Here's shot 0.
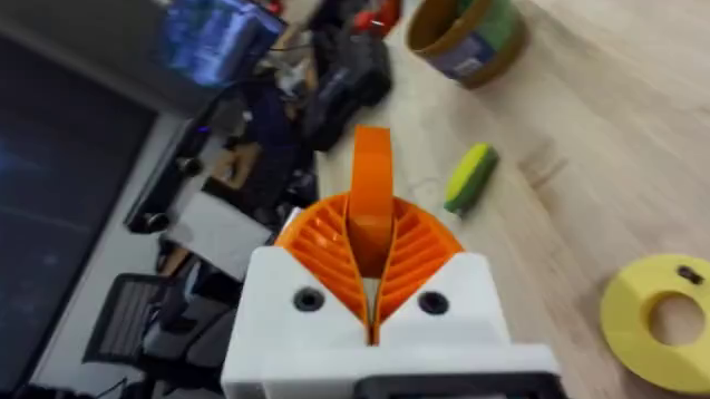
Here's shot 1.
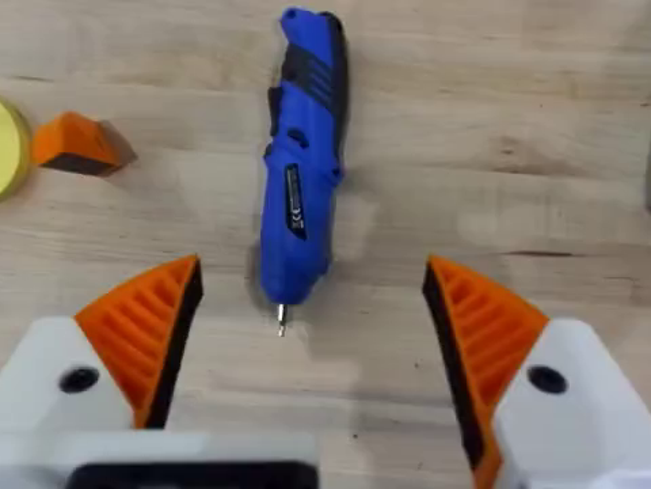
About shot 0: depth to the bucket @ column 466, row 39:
51.2 cm
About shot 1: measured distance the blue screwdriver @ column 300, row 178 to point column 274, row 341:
13.0 cm
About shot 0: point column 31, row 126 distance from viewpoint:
263.3 cm
